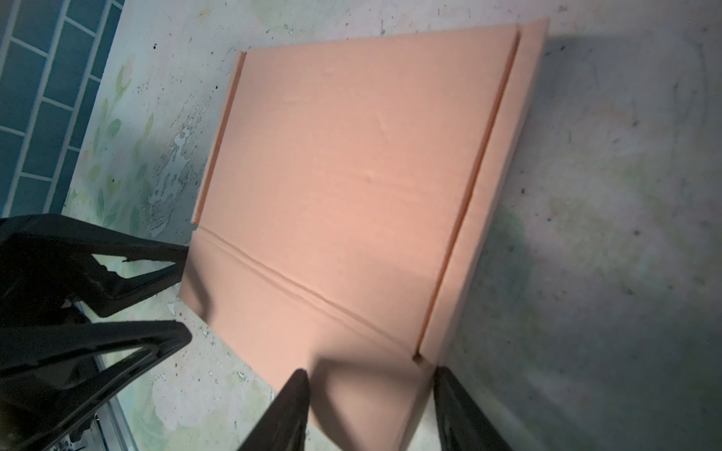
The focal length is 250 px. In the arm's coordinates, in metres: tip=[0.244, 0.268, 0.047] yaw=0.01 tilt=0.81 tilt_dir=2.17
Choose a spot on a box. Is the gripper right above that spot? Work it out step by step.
Box: at (367, 135)
Spot straight below the gripper: (364, 381)
Offset right in the image ~ 0.007 m
Offset up in the image ~ 0.085 m
Image right, in the arm's axes = (cos(yaw), sin(yaw)) = (cos(0.01), sin(0.01)) = (1.000, 0.010)
Image up, in the arm's axes = (-sin(yaw), cos(yaw)) = (-0.010, 1.000)
Move = offset right * image right + offset up * image up = 0.007 * (1.000, 0.010) + 0.085 * (-0.010, 1.000) = (0.006, 0.085) m
New position = tip + move = (0.244, 0.268) + (0.006, 0.085) = (0.250, 0.353) m
Length of the move = sqrt(0.006**2 + 0.085**2) = 0.085 m
Lined up (within 0.02 m)? 0.085 >= 0.02, so no
